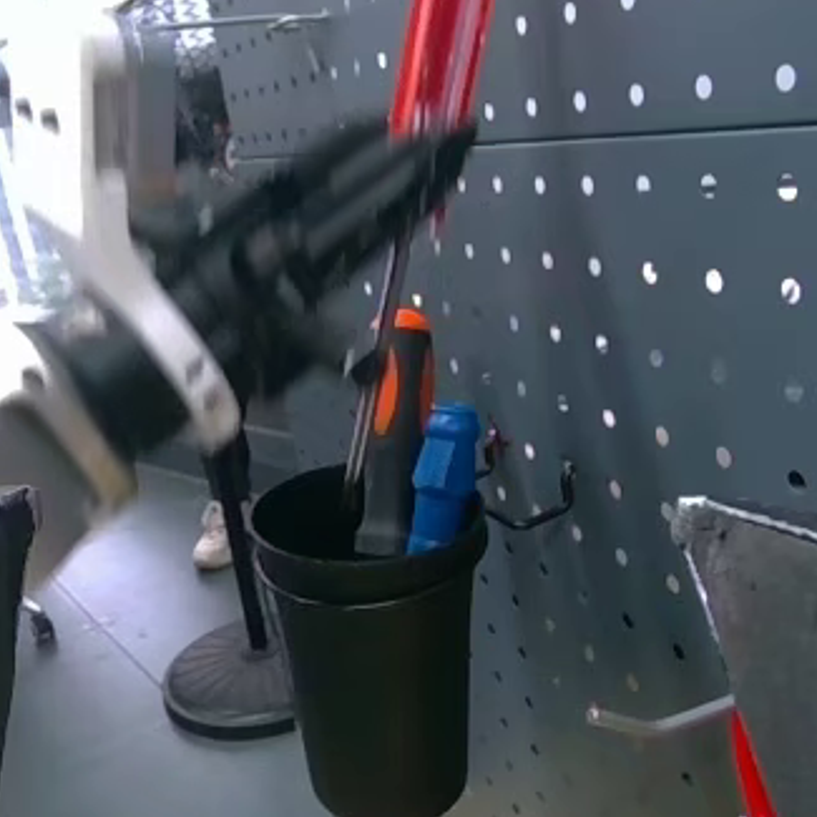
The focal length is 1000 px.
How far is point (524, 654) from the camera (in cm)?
41.8
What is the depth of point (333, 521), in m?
0.375
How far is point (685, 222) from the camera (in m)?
0.266
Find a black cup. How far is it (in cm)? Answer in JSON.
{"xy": [375, 624], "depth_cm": 32.8}
